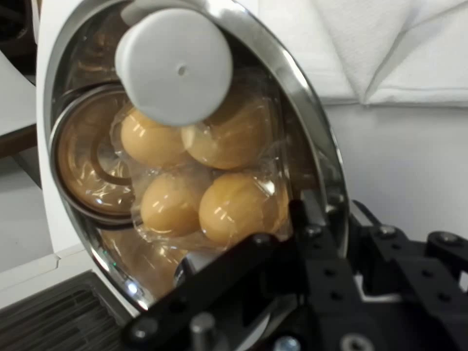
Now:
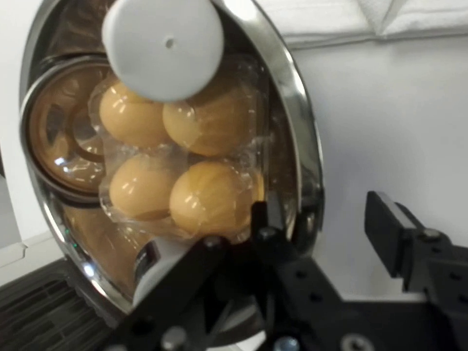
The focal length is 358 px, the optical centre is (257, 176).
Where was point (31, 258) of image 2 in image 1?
[64, 269]
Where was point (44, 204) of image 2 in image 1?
[80, 229]
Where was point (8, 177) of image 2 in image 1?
[44, 189]
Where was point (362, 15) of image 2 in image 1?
[350, 86]
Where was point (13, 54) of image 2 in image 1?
hidden
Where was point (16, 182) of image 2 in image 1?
[51, 197]
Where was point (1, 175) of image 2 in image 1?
[37, 186]
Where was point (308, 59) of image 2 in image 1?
hidden
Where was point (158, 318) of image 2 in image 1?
on the gripper
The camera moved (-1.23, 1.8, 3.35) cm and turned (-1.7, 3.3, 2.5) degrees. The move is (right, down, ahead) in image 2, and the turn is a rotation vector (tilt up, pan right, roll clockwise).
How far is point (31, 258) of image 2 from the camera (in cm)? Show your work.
In image 1: (64, 269)
Lens distortion: small
With the camera's turn undone = (64, 269) rotated by (1.7, -3.3, -2.5) degrees = (42, 270)
Parallax in y = 270 - 258 = 12 px
Pixels from centre = 270 - 176 = 94 px
Depth = (focal length × move down - pixels from centre × move ahead) / parallax = (358 × 1.8 - 94 × 3.35) / 12 = (644.4 - 314.9) / 12 = 329.5 / 12 = 27.5 cm
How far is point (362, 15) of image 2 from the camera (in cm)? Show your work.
In image 1: (350, 86)
Lens distortion: small
With the camera's turn undone = (350, 86) rotated by (1.7, -3.3, -2.5) degrees = (325, 72)
Parallax in y = 72 - 15 = 57 px
Pixels from centre = 72 - 176 = -104 px
Depth = (focal length × move down - pixels from centre × move ahead) / parallax = (358 × 1.8 - (-104) × 3.35) / 57 = (644.4 - (-348.4)) / 57 = 992.8 / 57 = 17.4 cm
